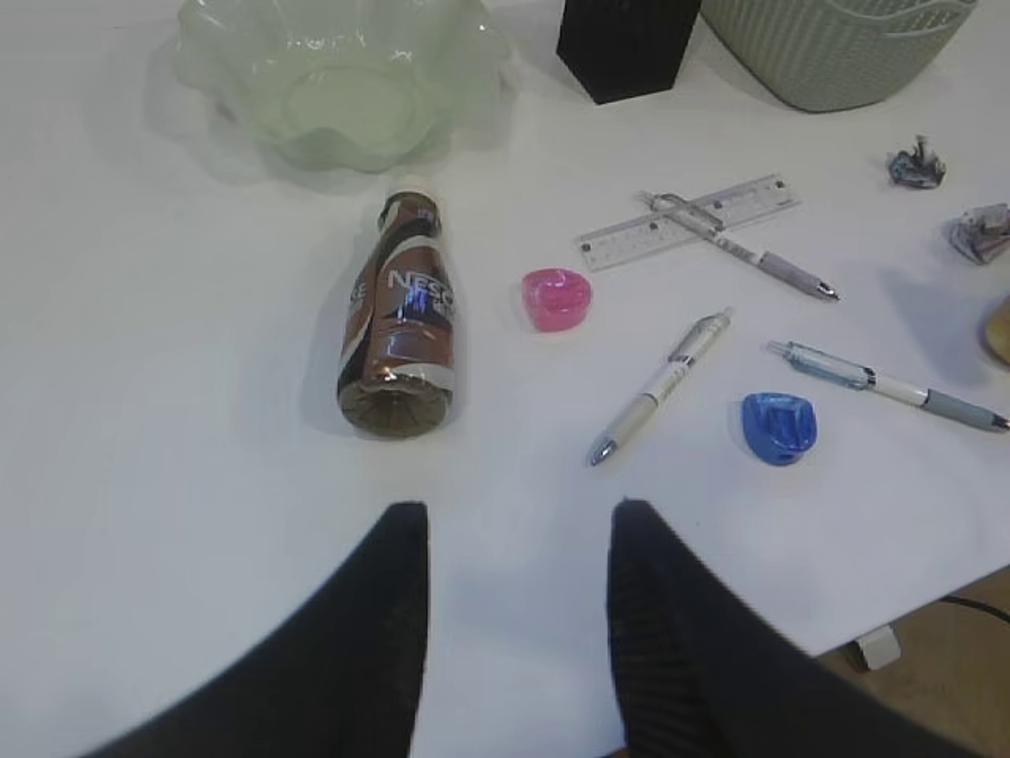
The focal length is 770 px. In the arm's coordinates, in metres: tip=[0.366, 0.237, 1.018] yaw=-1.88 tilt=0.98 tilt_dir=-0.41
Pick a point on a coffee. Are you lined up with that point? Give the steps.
Coffee: pixel (401, 316)
Where the gripper would land if lowered vertically: below the image
Offset right in the image ≈ -0.026 m
Offset up in the image ≈ 0.193 m
Image right, in the arm's axes = (cos(yaw), sin(yaw)) = (cos(-1.88), sin(-1.88)) = (-0.304, -0.953)
Image up, in the arm's axes = (-sin(yaw), cos(yaw)) = (0.953, -0.304)
Move = offset right × image right + offset up × image up = -0.026 × (-0.304, -0.953) + 0.193 × (0.953, -0.304) = (0.192, -0.034) m
Target = tip + move = (0.366, 0.237) + (0.192, -0.034) = (0.558, 0.203) m
Length of the move = √(0.192² + (-0.034)²) = 0.195 m
Lined up (within 0.02 m)? 0.195 ≥ 0.02, so no
